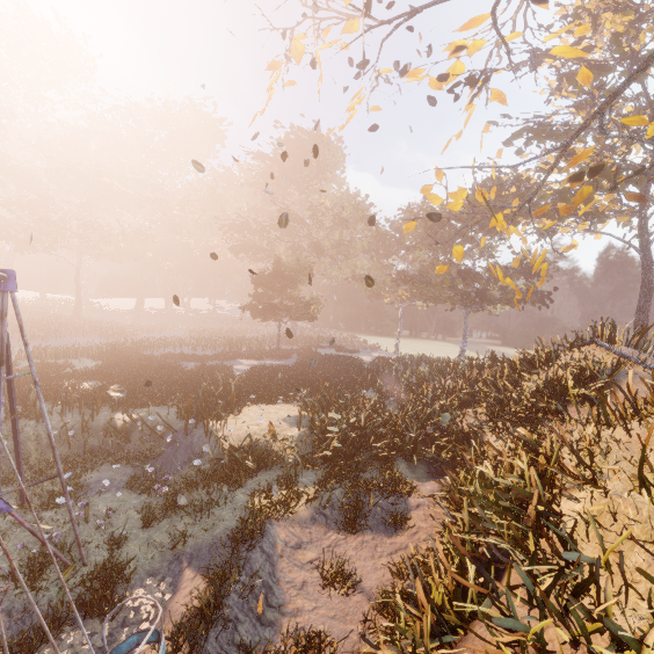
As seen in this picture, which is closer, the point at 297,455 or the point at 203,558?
the point at 203,558

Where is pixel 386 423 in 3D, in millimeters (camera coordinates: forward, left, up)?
(15060, -2416, -3861)

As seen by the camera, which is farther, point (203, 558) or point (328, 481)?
point (328, 481)

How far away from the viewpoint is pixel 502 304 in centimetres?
3695

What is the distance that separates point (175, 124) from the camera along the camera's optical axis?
55.4m

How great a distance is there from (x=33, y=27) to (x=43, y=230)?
2739 centimetres

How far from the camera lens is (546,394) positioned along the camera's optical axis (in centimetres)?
1113

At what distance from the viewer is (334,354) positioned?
3689 cm

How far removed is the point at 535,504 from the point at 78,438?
15.1m

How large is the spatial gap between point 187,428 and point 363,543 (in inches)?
288

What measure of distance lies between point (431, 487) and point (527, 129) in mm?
25564

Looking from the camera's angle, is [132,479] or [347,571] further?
[132,479]

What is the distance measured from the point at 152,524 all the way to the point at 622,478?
10.7 m

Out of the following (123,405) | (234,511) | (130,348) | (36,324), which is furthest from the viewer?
(36,324)

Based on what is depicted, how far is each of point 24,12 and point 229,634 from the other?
69598 mm

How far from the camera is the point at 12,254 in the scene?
2135 inches

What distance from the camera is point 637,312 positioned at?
93.5 ft

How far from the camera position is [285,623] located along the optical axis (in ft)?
23.8

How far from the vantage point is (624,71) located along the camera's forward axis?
25779 millimetres

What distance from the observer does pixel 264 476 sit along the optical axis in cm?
1218

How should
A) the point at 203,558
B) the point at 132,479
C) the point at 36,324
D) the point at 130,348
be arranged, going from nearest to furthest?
the point at 203,558 → the point at 132,479 → the point at 130,348 → the point at 36,324

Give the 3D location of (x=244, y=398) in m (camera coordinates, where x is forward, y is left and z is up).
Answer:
(17.38, 3.82, -3.26)

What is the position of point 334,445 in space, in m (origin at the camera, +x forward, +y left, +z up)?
(13.49, -0.28, -4.23)
